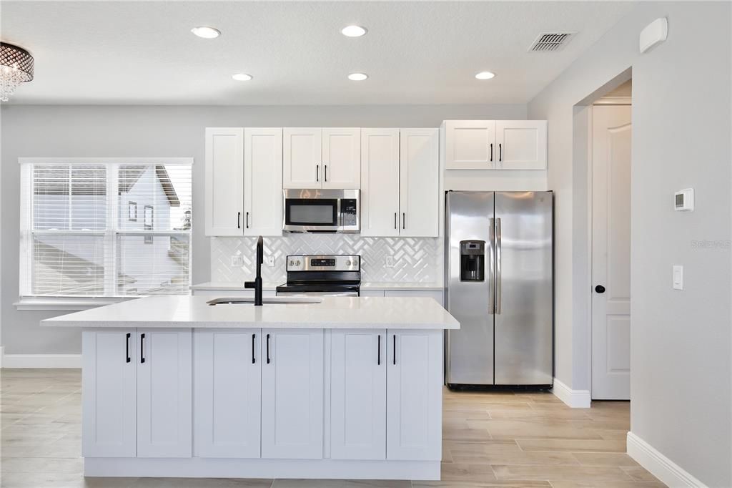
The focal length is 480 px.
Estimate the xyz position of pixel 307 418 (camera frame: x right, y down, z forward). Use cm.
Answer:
(-31, 92, 250)

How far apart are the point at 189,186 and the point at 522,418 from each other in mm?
3875

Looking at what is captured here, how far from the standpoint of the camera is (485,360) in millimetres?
4195

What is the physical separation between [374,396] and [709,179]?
191 cm

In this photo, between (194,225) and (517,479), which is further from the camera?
(194,225)

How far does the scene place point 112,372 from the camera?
2.51 m

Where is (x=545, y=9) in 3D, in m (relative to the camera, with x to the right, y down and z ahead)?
(1.08, -1.41, 2.87)

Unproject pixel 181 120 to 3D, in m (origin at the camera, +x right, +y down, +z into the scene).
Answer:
(-1.94, -1.30, 5.00)

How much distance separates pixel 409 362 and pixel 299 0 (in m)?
2.16

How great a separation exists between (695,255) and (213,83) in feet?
12.7

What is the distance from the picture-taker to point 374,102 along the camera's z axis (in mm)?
4867

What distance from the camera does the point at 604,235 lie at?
3.91 m

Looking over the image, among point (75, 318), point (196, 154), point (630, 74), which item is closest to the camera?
point (75, 318)

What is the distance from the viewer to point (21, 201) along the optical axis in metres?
5.02

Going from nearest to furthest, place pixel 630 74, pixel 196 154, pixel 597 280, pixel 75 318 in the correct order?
pixel 75 318, pixel 630 74, pixel 597 280, pixel 196 154

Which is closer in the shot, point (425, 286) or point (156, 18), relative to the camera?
point (156, 18)

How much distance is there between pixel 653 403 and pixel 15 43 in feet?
15.6

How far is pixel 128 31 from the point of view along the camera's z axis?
10.5 feet

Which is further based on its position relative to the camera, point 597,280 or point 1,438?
point 597,280

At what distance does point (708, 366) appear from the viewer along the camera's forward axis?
217cm

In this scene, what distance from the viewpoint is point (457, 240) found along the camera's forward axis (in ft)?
13.9

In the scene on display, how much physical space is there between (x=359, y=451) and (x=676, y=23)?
8.98 feet

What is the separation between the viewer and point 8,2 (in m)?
2.78
